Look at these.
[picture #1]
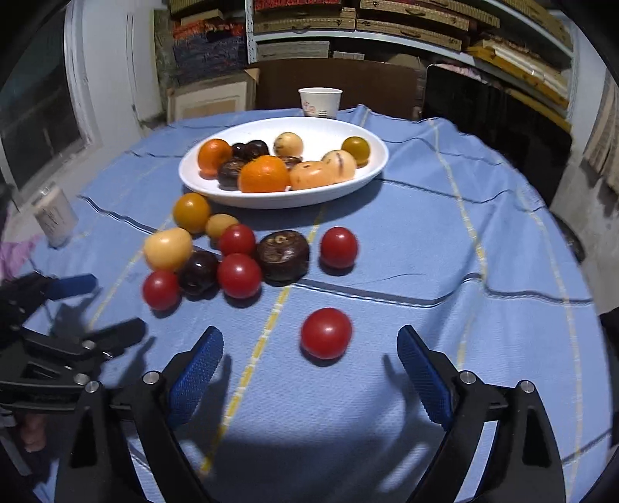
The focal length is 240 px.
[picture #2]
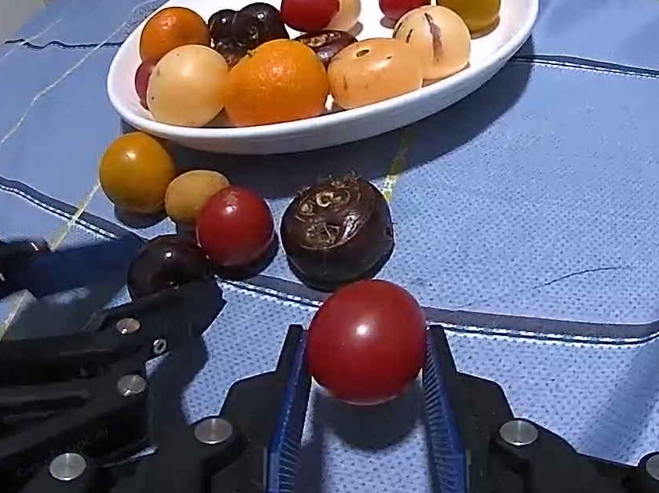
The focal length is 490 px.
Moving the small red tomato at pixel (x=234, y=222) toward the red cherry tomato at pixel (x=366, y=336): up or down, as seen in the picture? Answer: down
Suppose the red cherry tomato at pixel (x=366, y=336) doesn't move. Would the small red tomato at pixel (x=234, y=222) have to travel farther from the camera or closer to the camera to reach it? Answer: closer
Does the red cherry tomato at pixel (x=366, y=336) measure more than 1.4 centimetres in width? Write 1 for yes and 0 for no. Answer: 1
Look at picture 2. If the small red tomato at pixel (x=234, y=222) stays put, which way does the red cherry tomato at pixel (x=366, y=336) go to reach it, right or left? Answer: left
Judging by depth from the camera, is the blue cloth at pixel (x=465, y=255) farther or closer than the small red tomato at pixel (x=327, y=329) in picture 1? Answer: farther
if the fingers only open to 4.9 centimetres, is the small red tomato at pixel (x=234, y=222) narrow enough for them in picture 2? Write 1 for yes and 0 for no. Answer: 1
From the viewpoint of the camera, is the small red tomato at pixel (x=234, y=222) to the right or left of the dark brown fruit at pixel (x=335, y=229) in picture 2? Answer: left
